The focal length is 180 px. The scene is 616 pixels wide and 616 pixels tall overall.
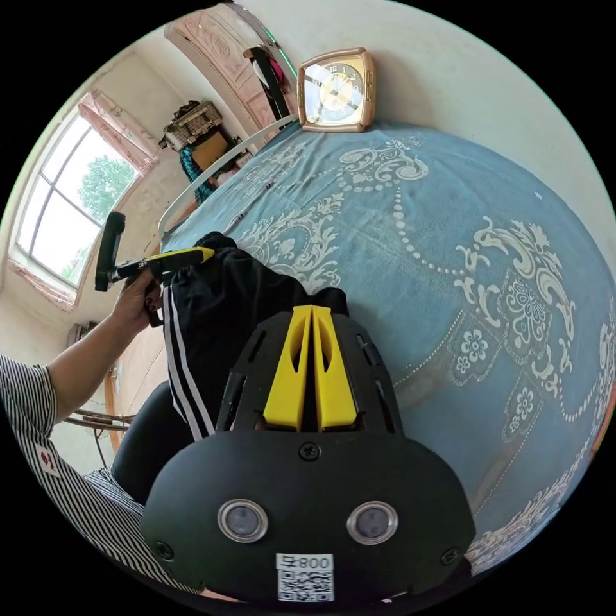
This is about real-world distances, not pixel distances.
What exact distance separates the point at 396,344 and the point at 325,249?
0.246m

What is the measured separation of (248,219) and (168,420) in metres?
0.666

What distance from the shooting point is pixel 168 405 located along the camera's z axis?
35.9cm

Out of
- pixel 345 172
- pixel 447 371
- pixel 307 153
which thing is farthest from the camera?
pixel 307 153

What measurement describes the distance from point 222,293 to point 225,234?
1.039 ft

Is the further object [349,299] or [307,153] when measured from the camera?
[307,153]

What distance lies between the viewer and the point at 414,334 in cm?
26.0

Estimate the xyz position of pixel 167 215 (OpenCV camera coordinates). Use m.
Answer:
(-0.826, -0.558, 0.749)

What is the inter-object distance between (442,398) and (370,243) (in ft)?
1.031

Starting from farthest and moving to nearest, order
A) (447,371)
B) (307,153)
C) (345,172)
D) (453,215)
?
(307,153) → (345,172) → (453,215) → (447,371)

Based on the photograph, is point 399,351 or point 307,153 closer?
point 399,351

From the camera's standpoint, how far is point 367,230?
1.183 feet

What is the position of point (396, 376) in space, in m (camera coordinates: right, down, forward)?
(0.131, 0.097, 0.250)

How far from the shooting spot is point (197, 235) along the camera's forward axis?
67.3 cm

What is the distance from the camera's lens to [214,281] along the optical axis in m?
0.409

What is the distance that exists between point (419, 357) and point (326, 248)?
286 millimetres

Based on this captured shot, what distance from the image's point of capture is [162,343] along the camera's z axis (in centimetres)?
179.8

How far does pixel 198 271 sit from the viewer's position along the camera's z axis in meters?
0.443

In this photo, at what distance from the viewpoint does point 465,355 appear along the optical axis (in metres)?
0.217

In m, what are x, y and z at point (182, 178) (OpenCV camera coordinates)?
(-2.464, -2.566, 2.330)

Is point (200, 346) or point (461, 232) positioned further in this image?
point (200, 346)

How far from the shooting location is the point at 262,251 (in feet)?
1.502

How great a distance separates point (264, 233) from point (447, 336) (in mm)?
510
